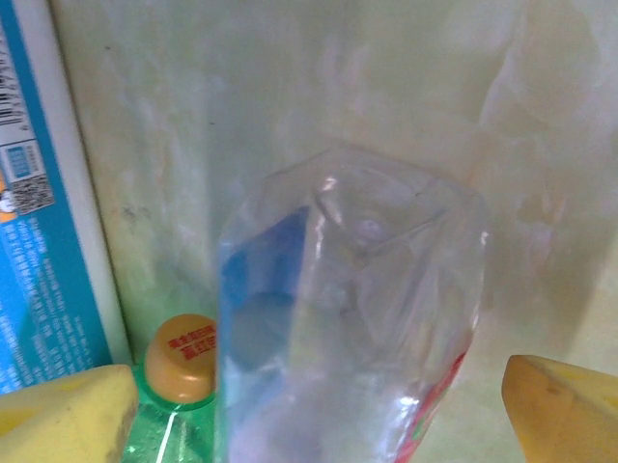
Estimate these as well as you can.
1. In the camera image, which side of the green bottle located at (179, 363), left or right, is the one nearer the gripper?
Right.
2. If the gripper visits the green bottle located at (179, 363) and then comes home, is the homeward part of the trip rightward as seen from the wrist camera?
Yes.
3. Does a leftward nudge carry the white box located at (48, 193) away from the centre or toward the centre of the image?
Away from the centre.
